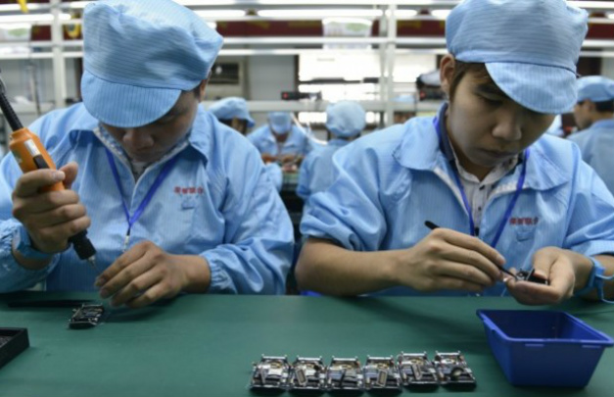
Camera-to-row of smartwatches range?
approximately 862 millimeters
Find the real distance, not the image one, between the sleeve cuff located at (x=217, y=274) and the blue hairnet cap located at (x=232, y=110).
approximately 2198 millimeters
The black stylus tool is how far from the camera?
approximately 1079 millimeters
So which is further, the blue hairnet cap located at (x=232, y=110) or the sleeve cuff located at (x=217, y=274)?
the blue hairnet cap
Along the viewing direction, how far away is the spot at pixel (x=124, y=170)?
approximately 1243 millimeters
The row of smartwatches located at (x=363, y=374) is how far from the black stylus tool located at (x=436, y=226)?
approximately 305 millimeters
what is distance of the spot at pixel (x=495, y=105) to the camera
approximately 1095 millimeters
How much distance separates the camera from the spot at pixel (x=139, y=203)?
approximately 1234 millimeters
